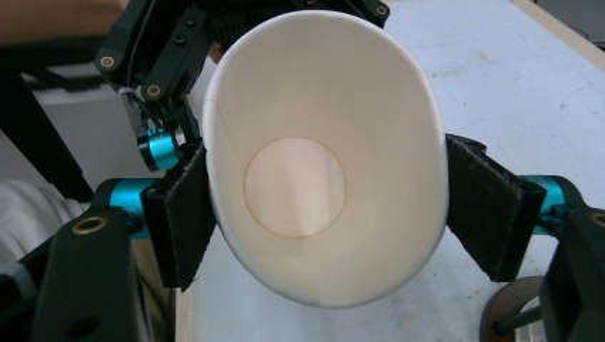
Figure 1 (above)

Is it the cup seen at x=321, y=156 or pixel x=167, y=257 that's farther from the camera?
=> The cup seen at x=321, y=156
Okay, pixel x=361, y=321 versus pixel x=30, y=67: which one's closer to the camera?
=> Pixel x=361, y=321
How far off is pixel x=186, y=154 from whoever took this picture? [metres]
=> 0.088 m
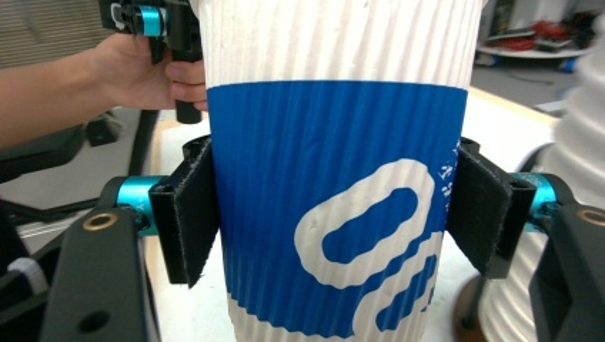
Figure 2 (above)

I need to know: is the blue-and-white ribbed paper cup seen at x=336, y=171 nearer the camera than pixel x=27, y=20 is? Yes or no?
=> Yes
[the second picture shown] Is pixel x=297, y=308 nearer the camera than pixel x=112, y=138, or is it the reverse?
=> Pixel x=297, y=308
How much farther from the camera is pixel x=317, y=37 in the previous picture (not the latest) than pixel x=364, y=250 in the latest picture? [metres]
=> 0.033 m
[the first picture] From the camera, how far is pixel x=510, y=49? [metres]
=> 0.420 m
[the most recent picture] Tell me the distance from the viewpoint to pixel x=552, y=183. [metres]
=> 0.081 m
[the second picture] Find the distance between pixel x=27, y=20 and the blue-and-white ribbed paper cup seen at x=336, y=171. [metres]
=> 2.334 m
